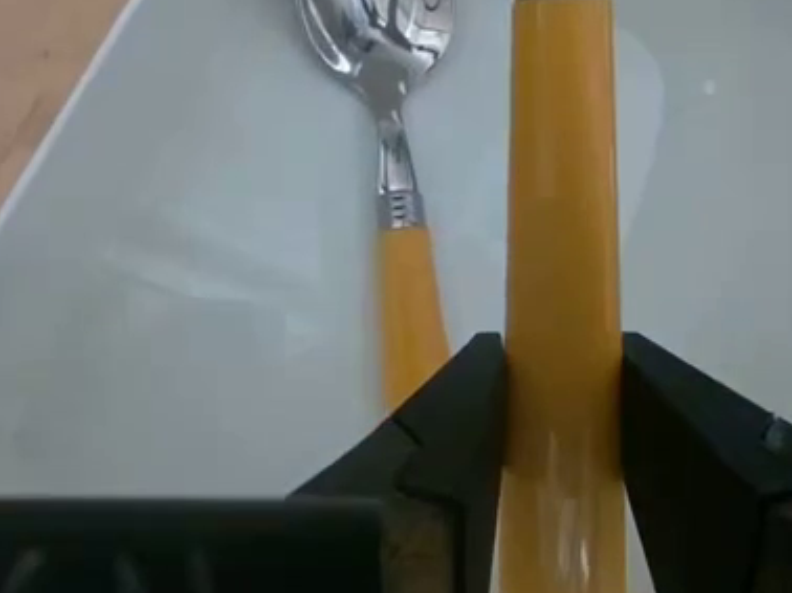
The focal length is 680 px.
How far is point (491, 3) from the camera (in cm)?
19.4
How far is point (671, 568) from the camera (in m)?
0.08
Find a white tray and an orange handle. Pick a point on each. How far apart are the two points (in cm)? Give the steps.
White tray: pixel (139, 355), depth ≈ 14.9 cm
Orange handle: pixel (562, 501), depth ≈ 9.0 cm
Offset in the image plane ≈ 8.8 cm
Depth offset = 14.9 − 9.0 = 5.9 cm
Straight-line distance = √(offset in the image plane² + depth offset²) = √(8.8² + 5.9²) = 10.6 cm
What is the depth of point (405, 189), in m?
0.17
